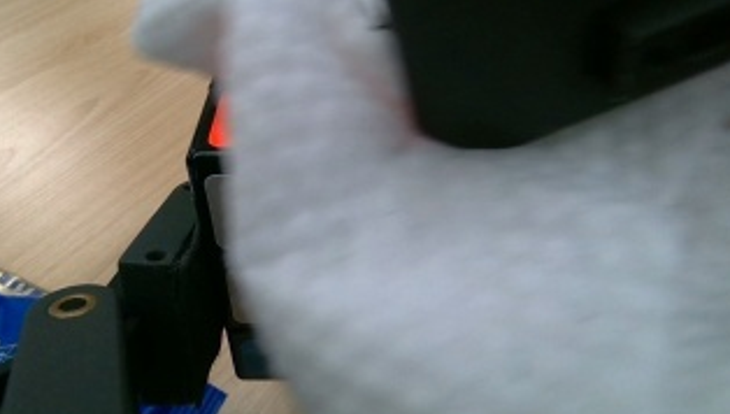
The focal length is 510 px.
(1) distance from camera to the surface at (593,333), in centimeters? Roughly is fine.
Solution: ~6 cm
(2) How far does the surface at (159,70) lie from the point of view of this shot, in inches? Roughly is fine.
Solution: ~11 in
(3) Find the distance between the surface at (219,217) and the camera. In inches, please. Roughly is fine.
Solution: ~3 in
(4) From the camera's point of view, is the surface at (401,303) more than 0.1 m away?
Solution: nope
